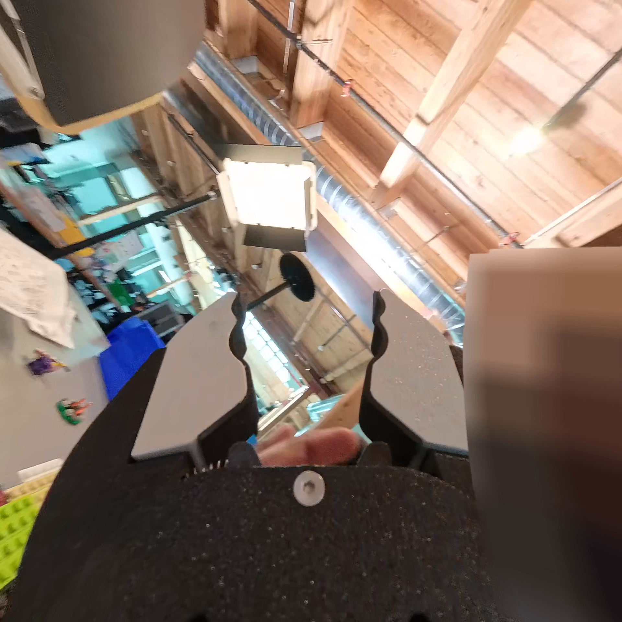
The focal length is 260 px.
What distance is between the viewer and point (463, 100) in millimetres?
1870

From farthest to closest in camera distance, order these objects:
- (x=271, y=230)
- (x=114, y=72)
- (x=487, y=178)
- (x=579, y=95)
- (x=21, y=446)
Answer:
(x=487, y=178), (x=579, y=95), (x=271, y=230), (x=114, y=72), (x=21, y=446)

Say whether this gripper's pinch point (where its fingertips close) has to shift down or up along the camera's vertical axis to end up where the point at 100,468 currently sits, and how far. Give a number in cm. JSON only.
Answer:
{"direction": "down", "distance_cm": 4.4}

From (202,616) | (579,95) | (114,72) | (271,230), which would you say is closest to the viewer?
(202,616)

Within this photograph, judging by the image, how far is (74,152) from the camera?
4881 mm

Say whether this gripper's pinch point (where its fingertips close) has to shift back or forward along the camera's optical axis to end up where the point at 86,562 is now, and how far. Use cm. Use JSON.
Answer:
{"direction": "back", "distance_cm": 10.0}

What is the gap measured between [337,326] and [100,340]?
433.3 centimetres

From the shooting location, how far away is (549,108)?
5.246 ft

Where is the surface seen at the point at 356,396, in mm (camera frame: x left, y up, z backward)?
(-335, -628, -1919)

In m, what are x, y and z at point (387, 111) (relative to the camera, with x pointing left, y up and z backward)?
(-0.687, 1.789, -2.341)

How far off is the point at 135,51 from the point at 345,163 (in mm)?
2860

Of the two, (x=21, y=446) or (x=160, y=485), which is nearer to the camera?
(x=160, y=485)

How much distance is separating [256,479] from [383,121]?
2323mm

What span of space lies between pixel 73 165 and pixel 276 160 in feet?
21.533

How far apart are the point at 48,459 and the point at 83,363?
25.9 centimetres

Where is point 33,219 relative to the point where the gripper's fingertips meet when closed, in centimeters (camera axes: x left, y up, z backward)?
(158.6, 51.3, -134.7)

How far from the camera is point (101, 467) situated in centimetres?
5.6

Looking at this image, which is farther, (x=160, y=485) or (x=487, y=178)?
(x=487, y=178)

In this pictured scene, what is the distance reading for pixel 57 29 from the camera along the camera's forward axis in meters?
0.328

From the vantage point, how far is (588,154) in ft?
5.203

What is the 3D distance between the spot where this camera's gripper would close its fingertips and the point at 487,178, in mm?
2544

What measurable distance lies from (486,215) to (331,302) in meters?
2.857

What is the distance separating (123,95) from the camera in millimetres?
430

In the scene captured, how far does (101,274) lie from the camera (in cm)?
230.9

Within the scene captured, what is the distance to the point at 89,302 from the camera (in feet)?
8.845

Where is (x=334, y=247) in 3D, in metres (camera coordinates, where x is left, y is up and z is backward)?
(-0.258, 0.693, -2.868)

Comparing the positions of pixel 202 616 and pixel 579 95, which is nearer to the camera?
pixel 202 616
